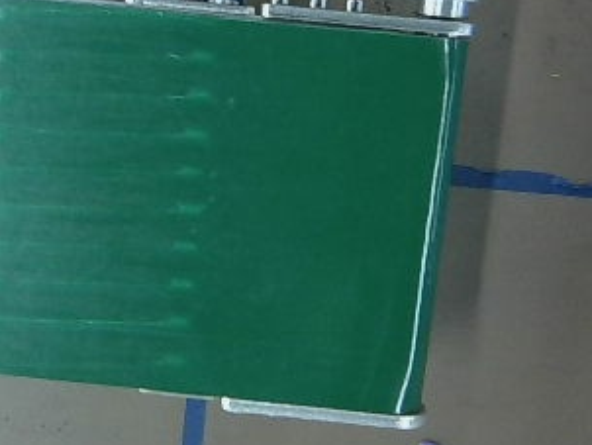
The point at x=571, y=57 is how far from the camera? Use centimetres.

about 41.4 centimetres

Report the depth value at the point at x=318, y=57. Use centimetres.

about 33.6 centimetres

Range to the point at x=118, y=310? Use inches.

about 13.8 inches

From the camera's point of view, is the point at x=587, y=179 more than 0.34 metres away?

yes

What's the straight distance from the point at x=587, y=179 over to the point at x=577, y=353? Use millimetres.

about 83 millimetres

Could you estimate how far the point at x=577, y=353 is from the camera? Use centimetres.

about 44.6 centimetres

